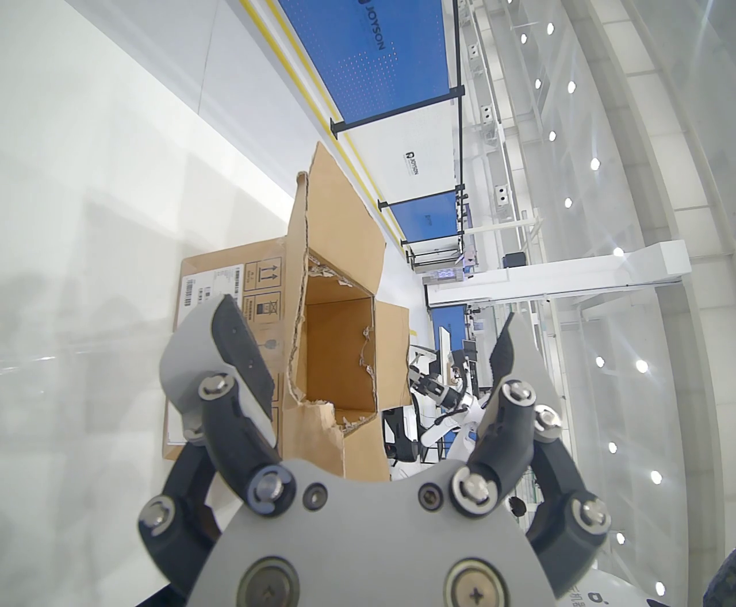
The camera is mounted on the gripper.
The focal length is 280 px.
**Question:** What's the distance to the spot at (503,402) from the camera position in m? Tell me briefly.
**Answer:** Roughly 0.08 m from the viewpoint.

**Question:** The spot at (238,99) — depth in m? Tell me briefly.
**Answer:** 1.32 m from the camera.

**Question:** Please compare the spot at (494,168) and the spot at (325,365) and say which is nearer to the camera. Tell me briefly.
**Answer:** Pretty sure it's the spot at (325,365).

